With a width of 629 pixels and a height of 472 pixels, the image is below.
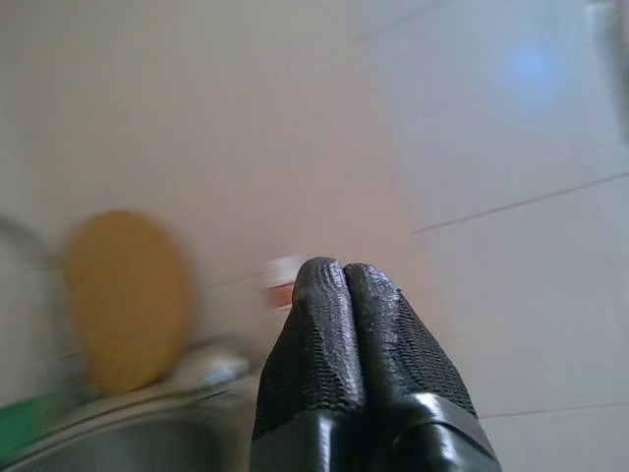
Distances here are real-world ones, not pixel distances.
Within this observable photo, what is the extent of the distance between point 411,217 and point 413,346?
0.47 meters

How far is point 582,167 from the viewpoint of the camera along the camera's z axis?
0.45m

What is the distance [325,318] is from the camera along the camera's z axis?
69 mm

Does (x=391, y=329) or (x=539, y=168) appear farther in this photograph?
(x=539, y=168)

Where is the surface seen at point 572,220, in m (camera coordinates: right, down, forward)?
(0.292, -0.018, 0.457)

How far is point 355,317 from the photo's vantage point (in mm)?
72

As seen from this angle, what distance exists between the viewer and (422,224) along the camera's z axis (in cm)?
51.9

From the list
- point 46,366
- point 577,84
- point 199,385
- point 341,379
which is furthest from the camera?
point 46,366

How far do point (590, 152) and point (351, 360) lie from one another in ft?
1.62

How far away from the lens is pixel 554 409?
1.577 feet

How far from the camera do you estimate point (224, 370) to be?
1.855 ft

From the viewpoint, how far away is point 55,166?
84.3cm

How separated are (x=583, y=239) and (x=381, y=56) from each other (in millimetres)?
324

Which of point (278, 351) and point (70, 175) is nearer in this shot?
point (278, 351)

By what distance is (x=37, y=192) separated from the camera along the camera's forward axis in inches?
33.36

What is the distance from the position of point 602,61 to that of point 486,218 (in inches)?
7.93

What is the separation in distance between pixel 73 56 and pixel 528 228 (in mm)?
919

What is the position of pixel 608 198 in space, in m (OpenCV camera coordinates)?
(0.323, -0.042, 0.443)

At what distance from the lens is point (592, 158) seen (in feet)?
1.45

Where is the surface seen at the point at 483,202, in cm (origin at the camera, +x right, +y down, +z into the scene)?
(20.2, -4.2, 48.9)

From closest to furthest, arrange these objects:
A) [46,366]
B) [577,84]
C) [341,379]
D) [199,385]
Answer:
[341,379]
[577,84]
[199,385]
[46,366]
